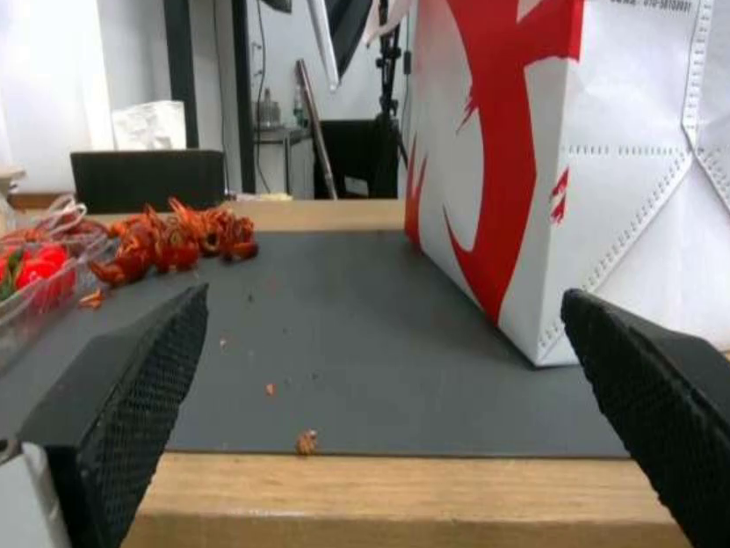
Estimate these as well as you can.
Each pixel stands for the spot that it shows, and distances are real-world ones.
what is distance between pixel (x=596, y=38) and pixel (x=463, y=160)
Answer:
5 inches.
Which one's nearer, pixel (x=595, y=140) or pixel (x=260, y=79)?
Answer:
Pixel (x=595, y=140).
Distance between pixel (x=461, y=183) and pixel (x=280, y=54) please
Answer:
101 inches.
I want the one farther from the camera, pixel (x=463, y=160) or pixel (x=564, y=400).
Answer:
Pixel (x=463, y=160).
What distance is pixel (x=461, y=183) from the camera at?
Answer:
13 inches.
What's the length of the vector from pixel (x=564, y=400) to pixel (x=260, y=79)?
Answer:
102 inches.
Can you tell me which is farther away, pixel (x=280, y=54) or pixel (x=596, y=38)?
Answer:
Pixel (x=280, y=54).
